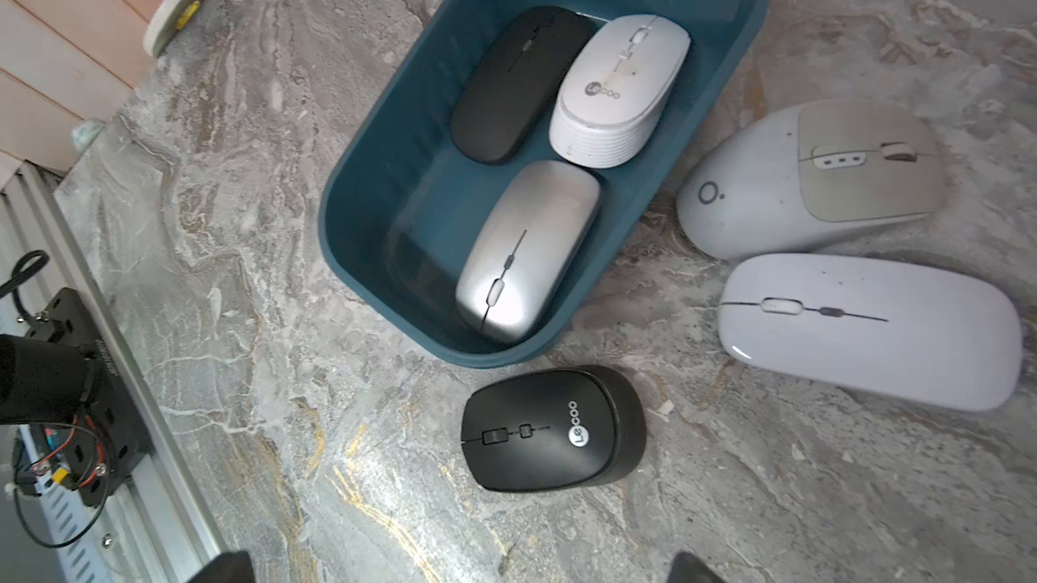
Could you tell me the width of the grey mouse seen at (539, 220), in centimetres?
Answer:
About 5.5 centimetres, judging by the image.
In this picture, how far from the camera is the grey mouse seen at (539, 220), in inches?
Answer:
I'd say 10.2 inches.
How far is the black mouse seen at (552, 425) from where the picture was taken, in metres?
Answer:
Roughly 0.227 metres from the viewpoint.
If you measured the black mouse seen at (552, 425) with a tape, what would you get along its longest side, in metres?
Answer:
Approximately 0.098 metres.
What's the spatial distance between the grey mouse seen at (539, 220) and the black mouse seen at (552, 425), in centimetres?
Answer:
Around 11.1 centimetres, point to point.
